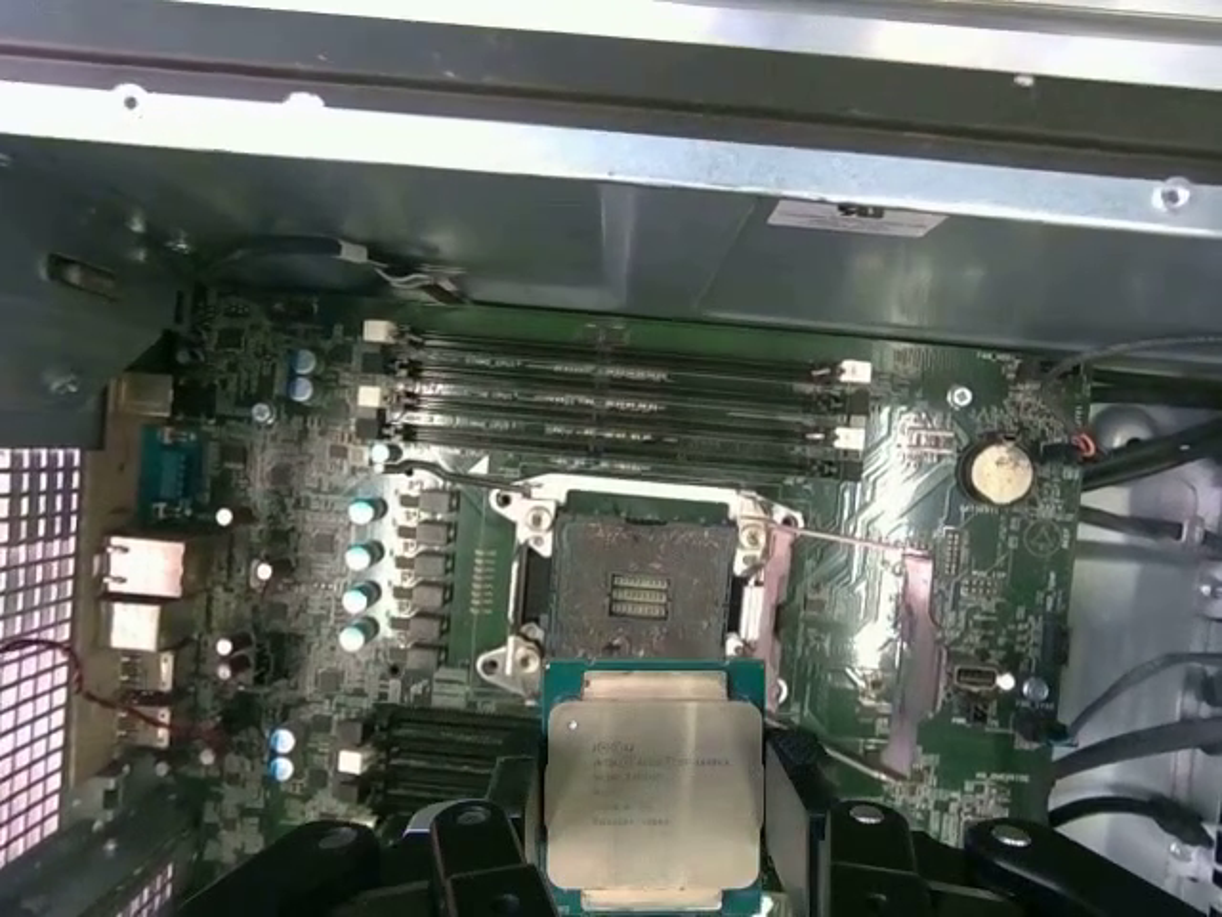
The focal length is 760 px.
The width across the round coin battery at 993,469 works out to 2.3 cm.
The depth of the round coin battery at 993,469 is 24.4 cm.
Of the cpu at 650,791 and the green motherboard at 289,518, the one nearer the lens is the cpu.
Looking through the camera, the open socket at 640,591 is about 24.8 cm away.
